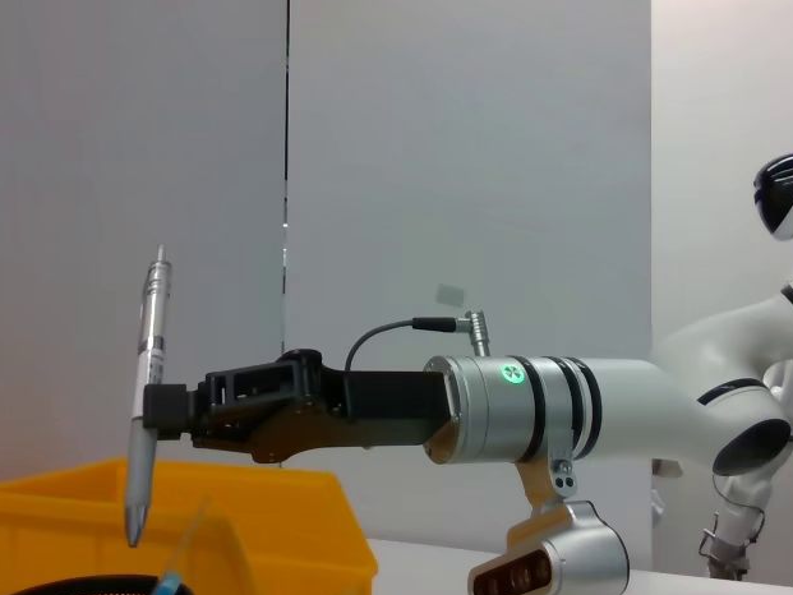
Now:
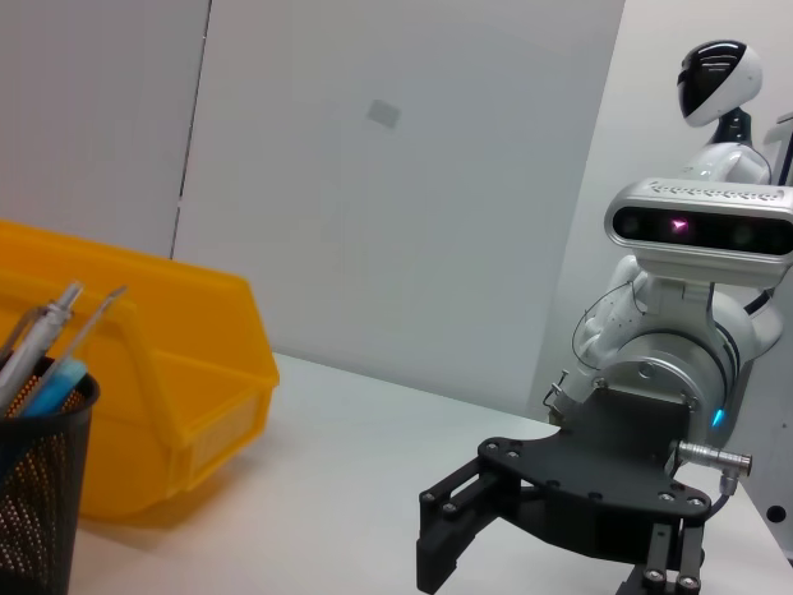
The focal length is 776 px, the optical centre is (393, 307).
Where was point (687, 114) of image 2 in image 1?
[773, 229]
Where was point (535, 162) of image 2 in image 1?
[601, 312]
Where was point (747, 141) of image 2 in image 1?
out of view
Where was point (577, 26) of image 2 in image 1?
[611, 184]
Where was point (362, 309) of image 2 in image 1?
[463, 483]
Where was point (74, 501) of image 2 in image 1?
out of view
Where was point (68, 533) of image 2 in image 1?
out of view
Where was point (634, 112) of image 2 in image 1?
[720, 238]
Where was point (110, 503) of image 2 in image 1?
out of view
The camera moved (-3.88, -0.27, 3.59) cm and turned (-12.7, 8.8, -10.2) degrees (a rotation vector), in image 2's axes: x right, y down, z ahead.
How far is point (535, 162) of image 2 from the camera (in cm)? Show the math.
Match in image 1: (601, 312)
Lens distortion: small
Corrected for the turn = (601, 312) rotated by (12.7, -8.8, 10.2) degrees = (491, 167)
Shift in x = 491 - 535 = -44 px
Pixels from centre = 491 - 393 = 98 px
Depth = (focal length * move right - pixels from centre * move ahead) / shift = (776 * (-3.88) - 98 * 3.59) / (-44) = (-3010.88 - 351.82) / (-44) = -3362.7 / (-44) = 76.4 cm
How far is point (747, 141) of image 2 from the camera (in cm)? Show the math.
Match in image 1: out of view, so can't triangulate
Estimated depth ≈ 195.3 cm
